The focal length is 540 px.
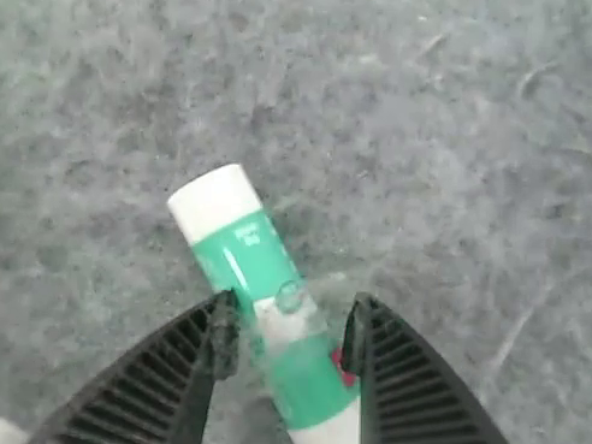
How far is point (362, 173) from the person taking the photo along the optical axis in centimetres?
14.6

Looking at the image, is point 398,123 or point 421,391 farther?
point 398,123

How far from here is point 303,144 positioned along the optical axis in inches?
5.75

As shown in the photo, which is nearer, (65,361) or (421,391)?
(421,391)

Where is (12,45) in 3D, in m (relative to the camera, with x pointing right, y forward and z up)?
(-0.077, 0.146, 0.048)

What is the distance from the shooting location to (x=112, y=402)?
0.10 m

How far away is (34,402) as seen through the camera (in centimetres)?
13.5

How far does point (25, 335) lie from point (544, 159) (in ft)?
0.47

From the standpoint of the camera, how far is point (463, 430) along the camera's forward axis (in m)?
0.09

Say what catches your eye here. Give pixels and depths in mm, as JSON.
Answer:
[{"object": "green-and-white stick", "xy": [247, 247], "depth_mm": 124}]

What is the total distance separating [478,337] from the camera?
0.466ft

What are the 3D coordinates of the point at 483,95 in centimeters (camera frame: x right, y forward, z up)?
(5.1, 15.0, 3.4)

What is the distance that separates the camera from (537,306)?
14.4cm

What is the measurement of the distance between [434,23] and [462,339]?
0.283ft

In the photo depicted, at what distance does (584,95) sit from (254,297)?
107mm

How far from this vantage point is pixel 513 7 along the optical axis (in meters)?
0.15

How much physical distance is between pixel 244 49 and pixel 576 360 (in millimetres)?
120

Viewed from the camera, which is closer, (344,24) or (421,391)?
(421,391)
